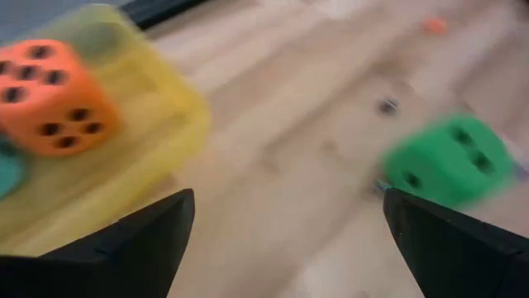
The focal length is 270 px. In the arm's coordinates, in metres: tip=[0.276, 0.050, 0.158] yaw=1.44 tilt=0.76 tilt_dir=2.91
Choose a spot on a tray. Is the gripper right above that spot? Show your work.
Tray: at (166, 124)
Where the gripper would land: (260, 239)
Error right in the image ~ -0.110 m
Error up in the image ~ 0.125 m
Image right, in the arm's axes = (cos(yaw), sin(yaw)) = (cos(1.44), sin(1.44)) = (0.130, 0.991)
Image up, in the arm's axes = (-sin(yaw), cos(yaw)) = (-0.991, 0.130)
Move = error right * image right + error up * image up = -0.110 * (0.130, 0.991) + 0.125 * (-0.991, 0.130) = (-0.138, -0.093) m
Goal = tip + move = (0.276, 0.050) + (-0.138, -0.093) = (0.138, -0.043) m
Distance to move = sqrt((-0.138)**2 + (-0.093)**2) = 0.166 m
Lined up (within 0.02 m)? 0.166 >= 0.02, so no
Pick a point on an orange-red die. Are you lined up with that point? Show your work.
Orange-red die: at (50, 95)
Where the gripper would land: (260, 239)
Error right in the image ~ -0.181 m
Error up in the image ~ 0.103 m
Image right, in the arm's axes = (cos(yaw), sin(yaw)) = (cos(1.44), sin(1.44)) = (0.130, 0.991)
Image up, in the arm's axes = (-sin(yaw), cos(yaw)) = (-0.991, 0.130)
Move = error right * image right + error up * image up = -0.181 * (0.130, 0.991) + 0.103 * (-0.991, 0.130) = (-0.126, -0.166) m
Goal = tip + move = (0.276, 0.050) + (-0.126, -0.166) = (0.150, -0.116) m
Distance to move = sqrt((-0.126)**2 + (-0.166)**2) = 0.208 m
Lined up (within 0.02 m)? 0.208 >= 0.02, so no
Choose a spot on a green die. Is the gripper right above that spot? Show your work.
Green die: at (446, 161)
Where the gripper would land: (260, 239)
Error right in the image ~ 0.158 m
Error up in the image ~ 0.058 m
Image right, in the arm's axes = (cos(yaw), sin(yaw)) = (cos(1.44), sin(1.44)) = (0.130, 0.991)
Image up, in the arm's axes = (-sin(yaw), cos(yaw)) = (-0.991, 0.130)
Move = error right * image right + error up * image up = 0.158 * (0.130, 0.991) + 0.058 * (-0.991, 0.130) = (-0.037, 0.164) m
Goal = tip + move = (0.276, 0.050) + (-0.037, 0.164) = (0.239, 0.214) m
Distance to move = sqrt((-0.037)**2 + 0.164**2) = 0.168 m
Lined up (within 0.02 m)? 0.168 >= 0.02, so no
